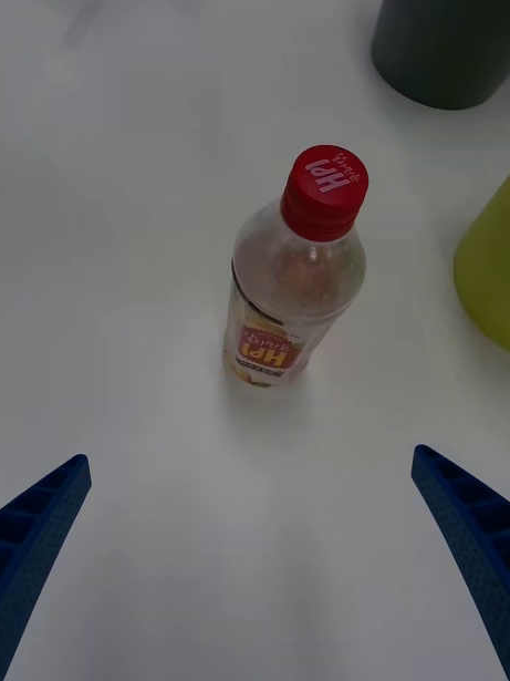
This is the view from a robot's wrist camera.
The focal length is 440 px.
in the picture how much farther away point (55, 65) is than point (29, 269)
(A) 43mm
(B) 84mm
B
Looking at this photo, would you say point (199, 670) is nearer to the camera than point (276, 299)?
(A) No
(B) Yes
A
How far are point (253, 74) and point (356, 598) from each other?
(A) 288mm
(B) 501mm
B
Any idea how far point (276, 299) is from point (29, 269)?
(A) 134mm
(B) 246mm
B
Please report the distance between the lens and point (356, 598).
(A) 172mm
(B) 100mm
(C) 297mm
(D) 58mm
C
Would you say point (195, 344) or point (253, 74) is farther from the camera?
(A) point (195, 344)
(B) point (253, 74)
B
